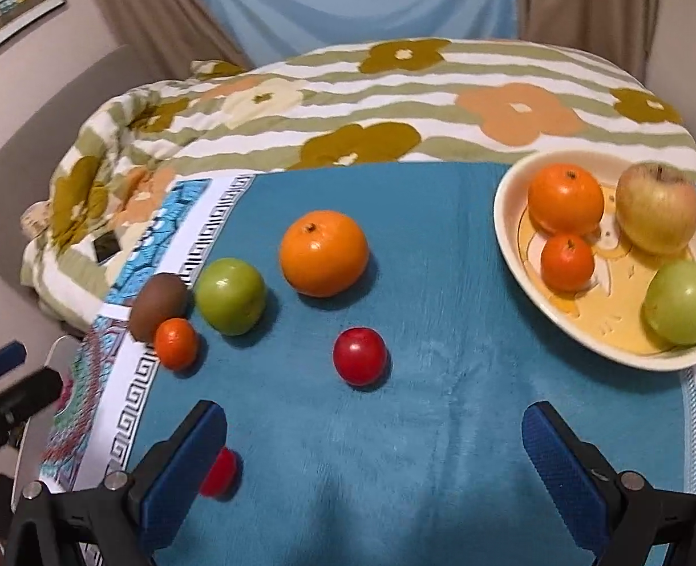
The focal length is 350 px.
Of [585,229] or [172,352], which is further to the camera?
[172,352]

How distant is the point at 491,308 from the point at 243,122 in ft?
2.947

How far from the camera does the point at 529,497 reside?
0.140m

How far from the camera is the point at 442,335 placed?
0.209 m

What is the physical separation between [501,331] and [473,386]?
0.133 feet

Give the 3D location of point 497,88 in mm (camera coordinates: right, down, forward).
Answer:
(351, -481, 698)

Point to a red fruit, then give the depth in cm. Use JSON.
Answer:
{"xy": [359, 356], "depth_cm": 19.0}

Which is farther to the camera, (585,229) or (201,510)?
(585,229)

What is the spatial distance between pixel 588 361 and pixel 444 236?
13.7 centimetres

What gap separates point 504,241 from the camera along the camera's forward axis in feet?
0.647

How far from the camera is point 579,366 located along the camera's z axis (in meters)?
0.172

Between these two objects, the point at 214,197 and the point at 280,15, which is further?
the point at 280,15

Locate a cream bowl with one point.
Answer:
(521, 253)

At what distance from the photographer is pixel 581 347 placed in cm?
17.8

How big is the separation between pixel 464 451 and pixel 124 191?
3.373 ft

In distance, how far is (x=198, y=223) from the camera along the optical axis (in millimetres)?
343

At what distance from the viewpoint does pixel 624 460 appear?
5.21 inches

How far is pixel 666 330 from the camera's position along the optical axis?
0.140 metres

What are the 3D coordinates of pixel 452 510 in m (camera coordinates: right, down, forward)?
(0.053, 0.119, 0.149)
